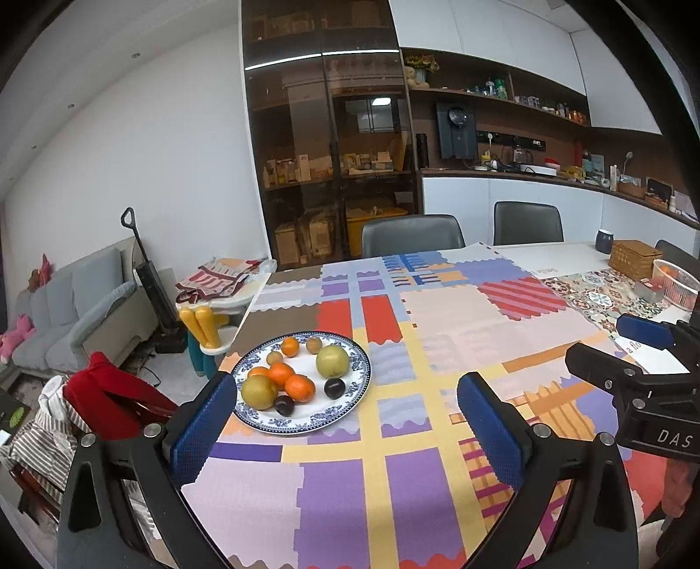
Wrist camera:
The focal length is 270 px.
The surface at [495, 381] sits thirty-three centimetres from the camera.
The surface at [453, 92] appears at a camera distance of one hundred thirteen centimetres.
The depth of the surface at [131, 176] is one hundred thirty-eight centimetres.
